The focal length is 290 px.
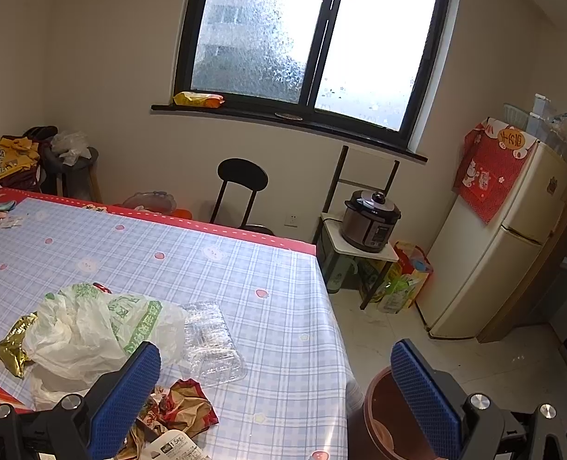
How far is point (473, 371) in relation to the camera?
4.563ft

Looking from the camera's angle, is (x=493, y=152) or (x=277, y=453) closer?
(x=277, y=453)

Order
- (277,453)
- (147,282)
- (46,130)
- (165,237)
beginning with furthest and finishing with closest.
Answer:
(46,130), (165,237), (147,282), (277,453)

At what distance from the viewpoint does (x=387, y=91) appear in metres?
1.510

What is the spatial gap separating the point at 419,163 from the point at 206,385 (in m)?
1.677

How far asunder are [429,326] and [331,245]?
34.96 inches

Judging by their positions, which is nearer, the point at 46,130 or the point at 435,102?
the point at 46,130

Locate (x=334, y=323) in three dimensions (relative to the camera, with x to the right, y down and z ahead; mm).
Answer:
(107, 193, 564)

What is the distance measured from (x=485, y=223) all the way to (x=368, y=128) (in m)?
0.879

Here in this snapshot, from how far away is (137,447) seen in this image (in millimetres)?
242

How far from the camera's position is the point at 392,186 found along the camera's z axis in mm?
1674

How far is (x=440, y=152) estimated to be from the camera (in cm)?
155.6

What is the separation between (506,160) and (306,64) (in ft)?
3.927

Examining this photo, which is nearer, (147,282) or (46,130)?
(147,282)

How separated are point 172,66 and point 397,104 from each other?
4.283 feet

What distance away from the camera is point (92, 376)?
0.259 meters

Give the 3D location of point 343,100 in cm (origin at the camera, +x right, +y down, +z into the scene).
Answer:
(35.5, -76.8, 152.9)

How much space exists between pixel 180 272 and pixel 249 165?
69.7 cm

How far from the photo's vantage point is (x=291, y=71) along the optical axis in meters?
1.409

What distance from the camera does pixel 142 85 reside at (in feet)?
4.061

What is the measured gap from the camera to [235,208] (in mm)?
1685

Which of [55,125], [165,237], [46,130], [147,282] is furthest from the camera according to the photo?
[55,125]

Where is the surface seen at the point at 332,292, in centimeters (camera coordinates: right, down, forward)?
(31.7, 39.3, 177.3)
